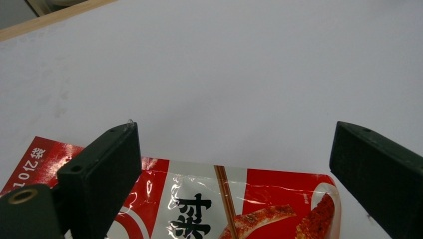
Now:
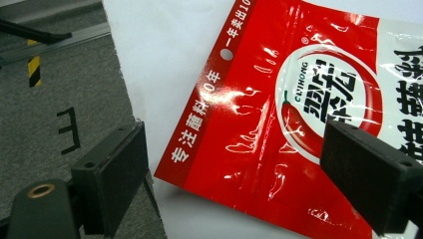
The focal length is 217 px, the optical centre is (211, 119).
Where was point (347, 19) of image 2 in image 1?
[141, 164]
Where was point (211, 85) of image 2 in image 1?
out of view
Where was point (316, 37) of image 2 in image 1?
hidden
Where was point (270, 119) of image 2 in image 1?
out of view
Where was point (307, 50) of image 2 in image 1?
hidden
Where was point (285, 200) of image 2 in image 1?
out of view
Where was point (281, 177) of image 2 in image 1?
out of view
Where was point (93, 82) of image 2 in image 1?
hidden
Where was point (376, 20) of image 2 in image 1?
[166, 163]
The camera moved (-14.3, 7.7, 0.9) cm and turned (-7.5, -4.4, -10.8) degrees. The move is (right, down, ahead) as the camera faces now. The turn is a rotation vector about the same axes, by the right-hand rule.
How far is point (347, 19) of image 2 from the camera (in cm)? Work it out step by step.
Same point in image 1: (141, 164)
Lens distortion: small
Corrected for the turn = (141, 164) rotated by (7.5, 4.4, 10.8) degrees = (156, 123)
Parallax in x = 156 - 347 = -191 px
Pixels from centre = 156 - 211 = -55 px
Depth = (focal length * move right - pixels from centre * move ahead) / parallax = (217 * (-14.3) - (-55) * 0.9) / (-191) = (-3103.1 - (-49.5)) / (-191) = -3053.6 / (-191) = 16.0 cm
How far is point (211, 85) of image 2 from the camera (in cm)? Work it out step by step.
Same point in image 1: out of view, so can't triangulate
Estimated depth ~ 11.9 cm
